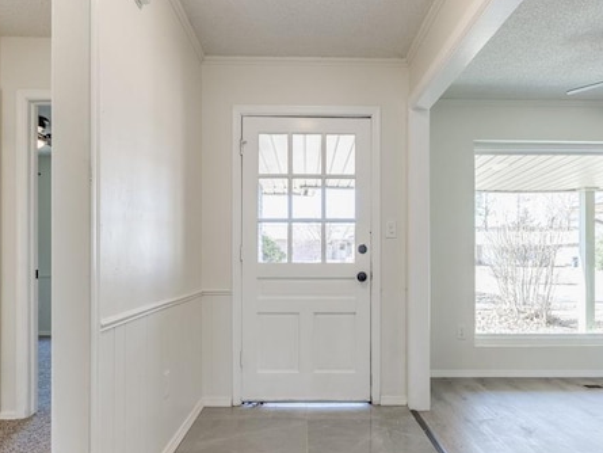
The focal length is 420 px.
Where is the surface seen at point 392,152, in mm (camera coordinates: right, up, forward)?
(635, 509, 2954)

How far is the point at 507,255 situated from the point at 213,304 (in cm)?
256

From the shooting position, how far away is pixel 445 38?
220 cm

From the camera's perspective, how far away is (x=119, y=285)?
5.15 ft

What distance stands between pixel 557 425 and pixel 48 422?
10.2 feet

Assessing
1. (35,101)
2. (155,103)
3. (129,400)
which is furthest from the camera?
(35,101)

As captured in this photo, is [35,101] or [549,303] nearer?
[35,101]

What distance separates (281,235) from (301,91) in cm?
101

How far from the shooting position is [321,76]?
2.96m

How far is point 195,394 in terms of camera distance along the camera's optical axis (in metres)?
2.63

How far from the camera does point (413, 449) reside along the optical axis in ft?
7.02

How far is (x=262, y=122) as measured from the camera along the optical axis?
296cm

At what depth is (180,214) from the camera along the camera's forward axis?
96.2 inches

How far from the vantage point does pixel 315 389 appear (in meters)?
2.84

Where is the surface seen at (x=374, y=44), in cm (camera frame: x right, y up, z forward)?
(47, 116, 275)

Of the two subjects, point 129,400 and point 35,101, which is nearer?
point 129,400

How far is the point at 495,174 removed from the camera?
146 inches

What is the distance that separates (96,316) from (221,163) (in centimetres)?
174

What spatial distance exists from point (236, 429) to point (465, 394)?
5.70 ft

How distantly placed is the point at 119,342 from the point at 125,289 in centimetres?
20

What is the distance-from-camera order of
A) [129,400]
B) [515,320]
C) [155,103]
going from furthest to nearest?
[515,320] → [155,103] → [129,400]

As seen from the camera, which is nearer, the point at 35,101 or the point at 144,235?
the point at 144,235

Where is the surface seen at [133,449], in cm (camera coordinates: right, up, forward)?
(-68, -91, 163)
